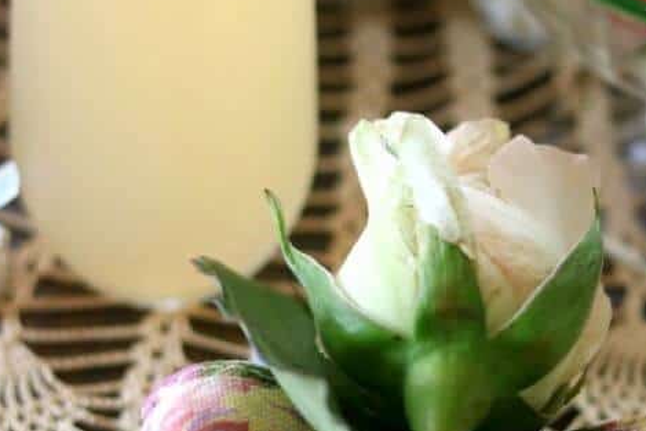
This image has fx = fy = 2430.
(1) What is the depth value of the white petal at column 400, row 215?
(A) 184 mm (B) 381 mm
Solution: (B)
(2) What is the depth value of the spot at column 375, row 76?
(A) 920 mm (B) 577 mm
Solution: (B)
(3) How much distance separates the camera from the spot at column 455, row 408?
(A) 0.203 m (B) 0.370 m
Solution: (B)
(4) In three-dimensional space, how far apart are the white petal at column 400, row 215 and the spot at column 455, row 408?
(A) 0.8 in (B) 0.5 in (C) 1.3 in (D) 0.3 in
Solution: (C)
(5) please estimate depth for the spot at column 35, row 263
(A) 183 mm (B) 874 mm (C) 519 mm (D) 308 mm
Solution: (C)
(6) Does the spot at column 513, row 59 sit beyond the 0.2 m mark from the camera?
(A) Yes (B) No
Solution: (A)
